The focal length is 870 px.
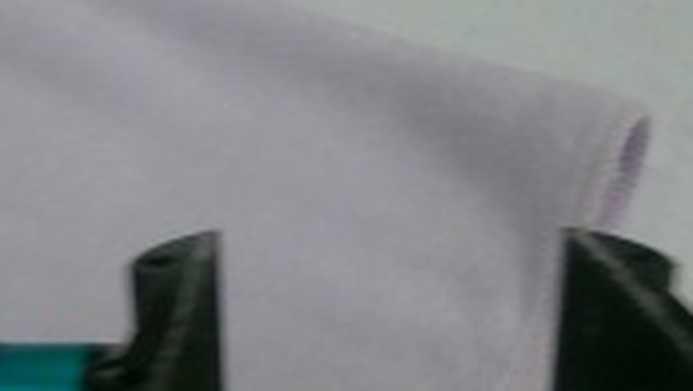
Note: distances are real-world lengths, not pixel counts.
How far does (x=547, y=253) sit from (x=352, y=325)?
0.152 ft

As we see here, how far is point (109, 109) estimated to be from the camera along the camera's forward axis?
22.6 cm

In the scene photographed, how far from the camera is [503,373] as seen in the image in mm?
171

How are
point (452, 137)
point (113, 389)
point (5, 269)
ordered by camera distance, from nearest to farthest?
point (113, 389) < point (5, 269) < point (452, 137)

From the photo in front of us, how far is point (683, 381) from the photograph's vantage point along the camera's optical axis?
77mm

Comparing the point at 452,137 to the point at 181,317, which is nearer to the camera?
the point at 181,317

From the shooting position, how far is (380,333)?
178mm

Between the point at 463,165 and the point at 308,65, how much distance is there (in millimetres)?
54

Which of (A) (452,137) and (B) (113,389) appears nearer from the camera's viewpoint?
(B) (113,389)

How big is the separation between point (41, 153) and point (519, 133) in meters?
0.119

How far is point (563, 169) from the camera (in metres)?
0.208

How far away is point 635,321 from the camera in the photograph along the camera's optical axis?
0.086 meters

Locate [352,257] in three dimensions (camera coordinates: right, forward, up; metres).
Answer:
(0.001, 0.191, -0.014)

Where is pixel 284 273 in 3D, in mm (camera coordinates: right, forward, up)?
(-14, 188, -17)

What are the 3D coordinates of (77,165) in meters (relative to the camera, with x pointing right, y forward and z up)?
(-0.067, 0.213, 0.007)

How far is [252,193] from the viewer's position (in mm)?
205

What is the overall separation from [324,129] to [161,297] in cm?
13.4

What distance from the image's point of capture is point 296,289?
7.31 inches

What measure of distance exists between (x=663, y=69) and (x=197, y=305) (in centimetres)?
17.7

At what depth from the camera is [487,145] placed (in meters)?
0.214

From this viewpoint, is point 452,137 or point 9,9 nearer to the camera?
point 452,137

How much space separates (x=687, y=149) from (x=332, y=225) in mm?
87

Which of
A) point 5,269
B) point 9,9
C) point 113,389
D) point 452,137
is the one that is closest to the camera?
point 113,389
